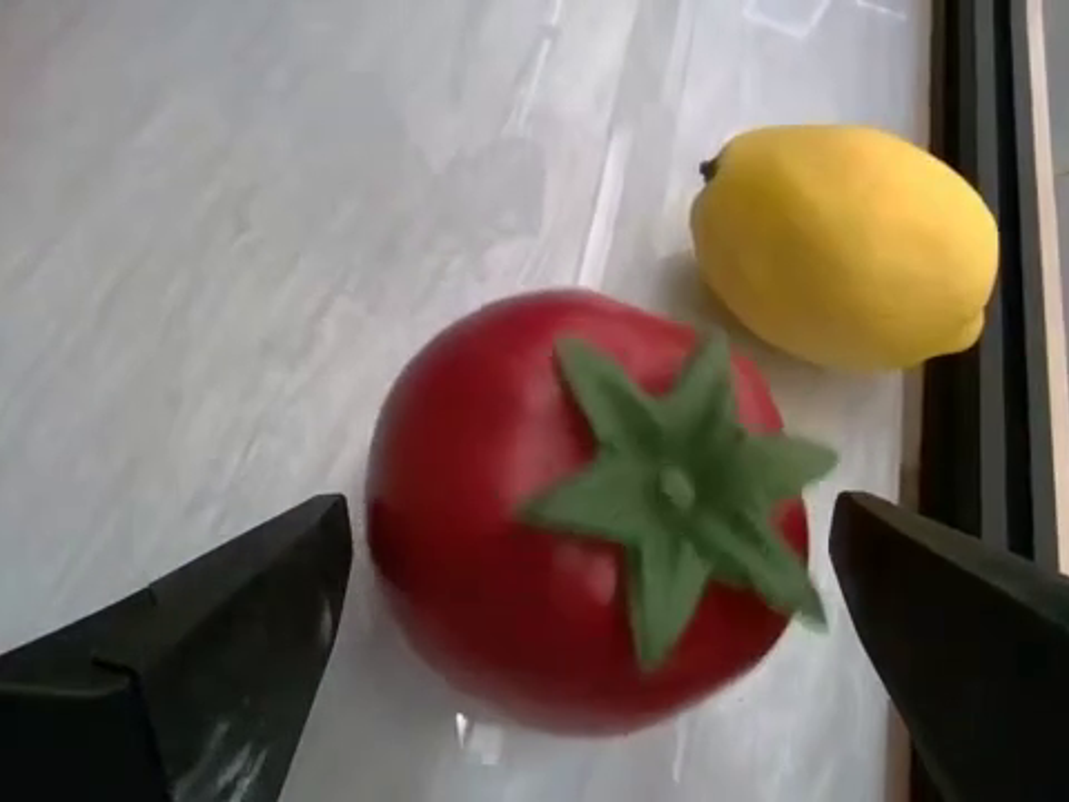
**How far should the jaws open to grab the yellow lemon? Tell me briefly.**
Maybe 0.064 m.

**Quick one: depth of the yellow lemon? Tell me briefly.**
Estimated at 0.149 m.

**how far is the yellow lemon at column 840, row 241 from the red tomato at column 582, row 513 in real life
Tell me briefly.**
Approximately 0.093 m.

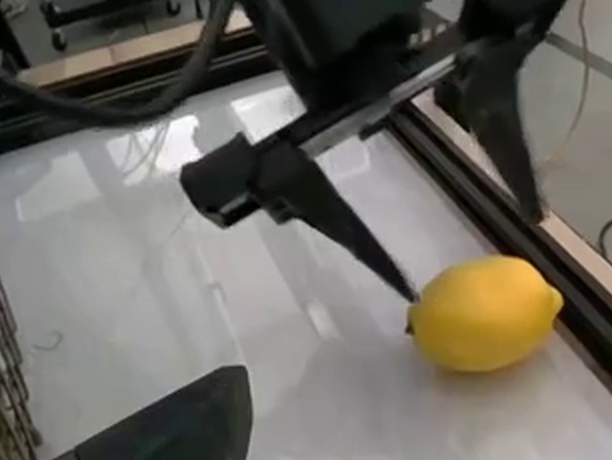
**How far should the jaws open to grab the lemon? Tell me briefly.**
Maybe 0.062 m.

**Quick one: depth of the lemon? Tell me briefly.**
Estimated at 0.288 m.

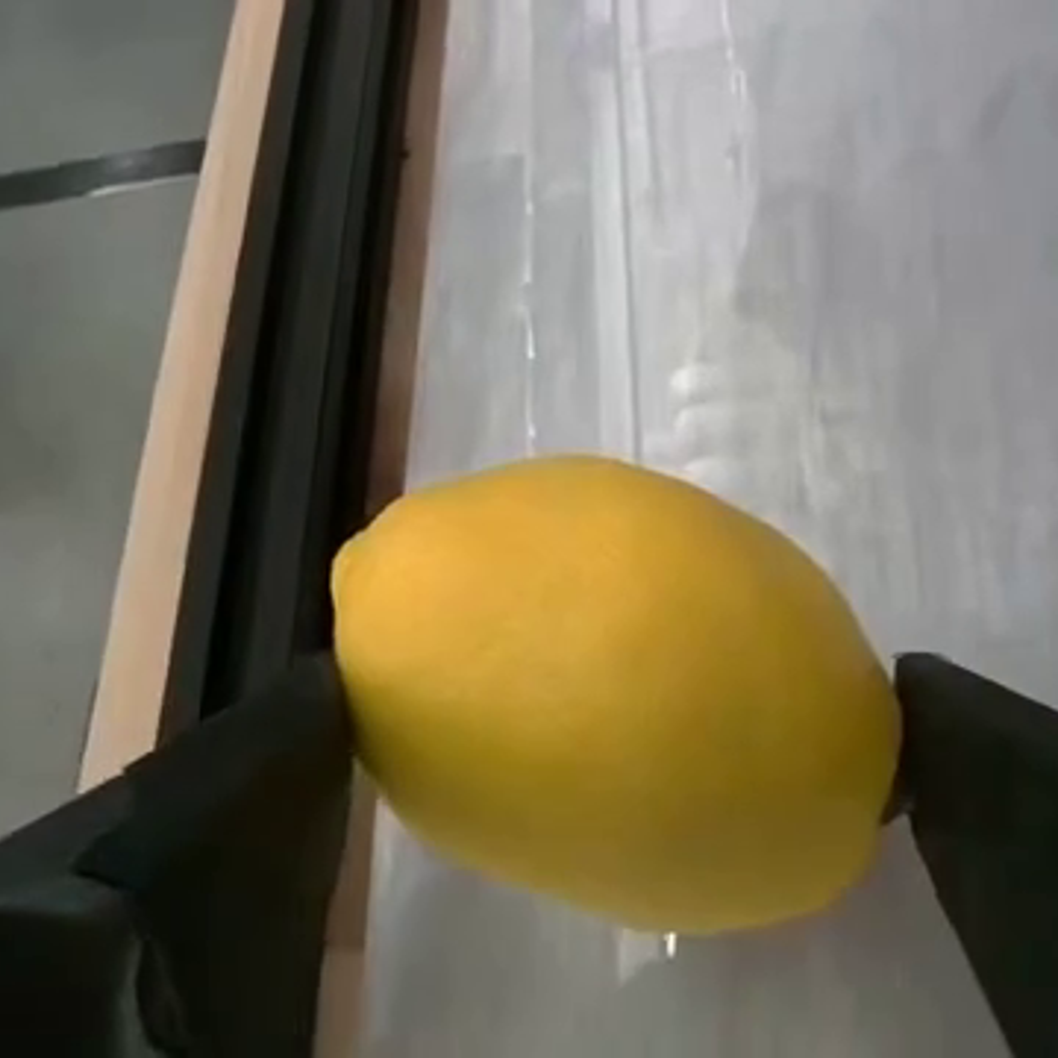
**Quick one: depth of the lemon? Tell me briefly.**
Estimated at 0.091 m.

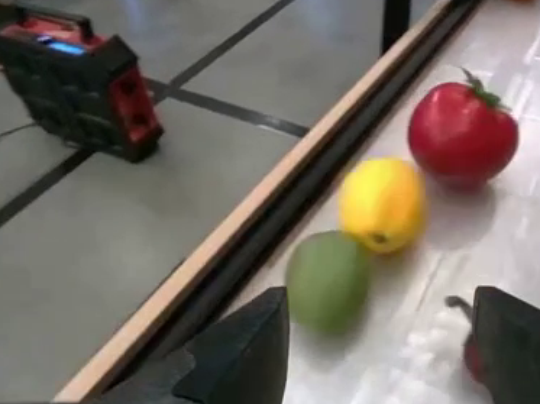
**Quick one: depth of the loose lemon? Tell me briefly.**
Estimated at 0.260 m.

